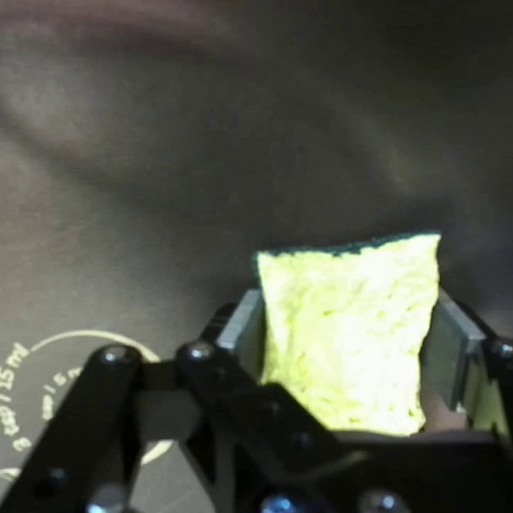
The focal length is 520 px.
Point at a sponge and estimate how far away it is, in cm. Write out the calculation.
Pixel: (348, 335)
Edge pixels: (266, 334), (427, 334)
Apparent size = 427 − 266 = 161 px
True size ≈ 4.6 cm
Depth = focal length × true size / apparent size = 520 × 4.6 / 161 = 14.9 cm
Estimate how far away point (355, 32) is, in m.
0.14
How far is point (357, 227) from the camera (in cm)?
15.7
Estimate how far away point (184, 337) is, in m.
0.17
